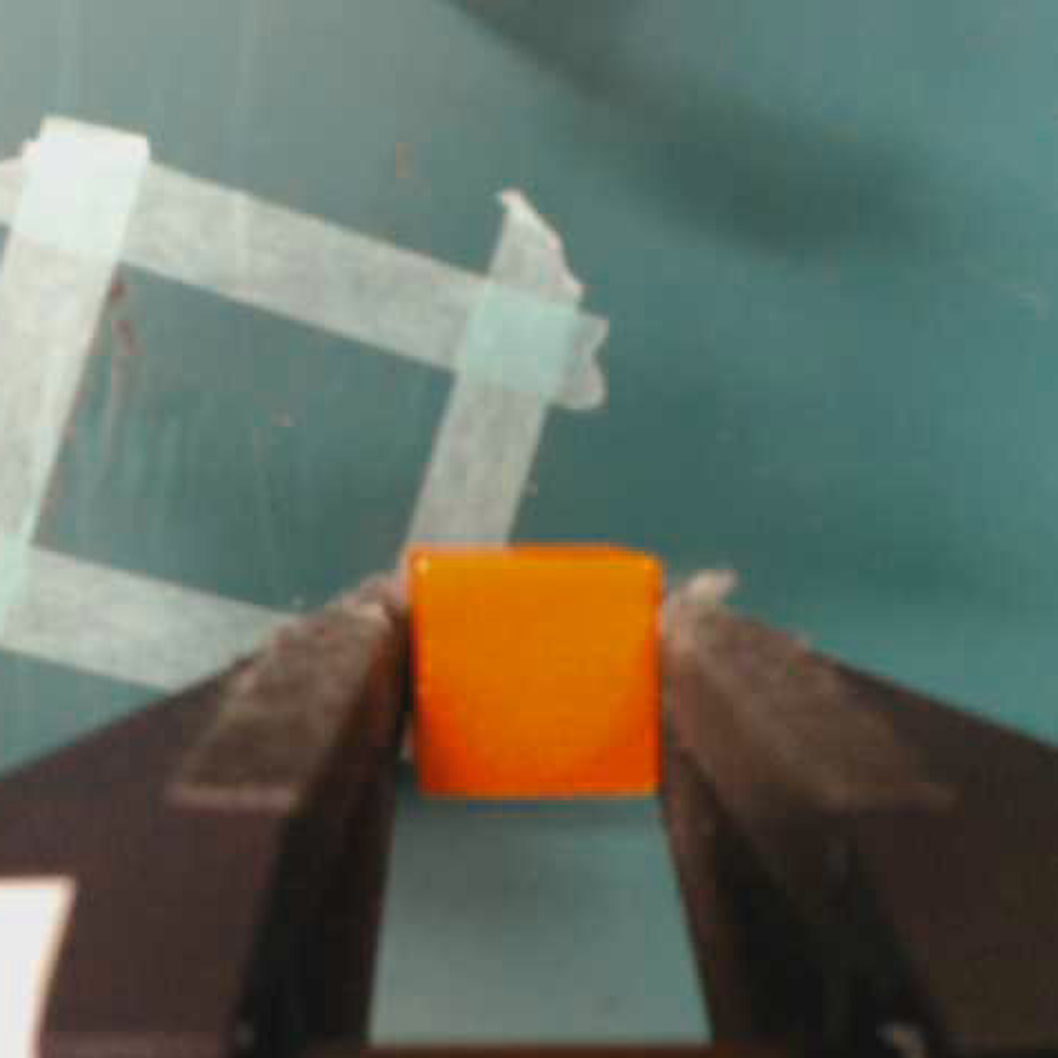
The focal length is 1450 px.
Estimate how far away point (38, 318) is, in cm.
15.8
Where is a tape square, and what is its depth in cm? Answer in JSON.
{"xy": [234, 445], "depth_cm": 16.3}
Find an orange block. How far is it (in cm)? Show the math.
Pixel: (534, 674)
Edges: (535, 545), (535, 799)
Span in the image = 799 - 545 = 254 px
Real span ≈ 2.6 cm
Distance from the camera = focal length × real span / span in the image = 1450 × 2.6 / 254 = 14.8 cm
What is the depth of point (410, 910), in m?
0.17
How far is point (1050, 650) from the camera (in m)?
0.19
